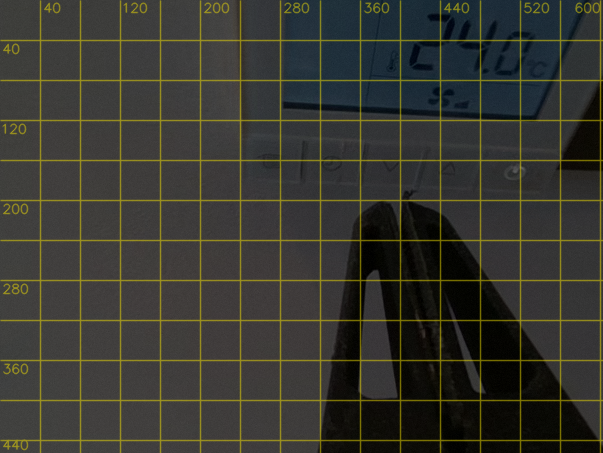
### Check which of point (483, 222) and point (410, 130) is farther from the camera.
point (483, 222)

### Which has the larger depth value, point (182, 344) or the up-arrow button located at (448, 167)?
point (182, 344)

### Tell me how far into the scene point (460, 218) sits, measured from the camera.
181 mm

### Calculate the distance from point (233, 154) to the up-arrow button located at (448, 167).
63 mm

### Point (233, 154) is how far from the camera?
161 mm

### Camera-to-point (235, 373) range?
242 mm

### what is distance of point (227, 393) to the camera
253 mm

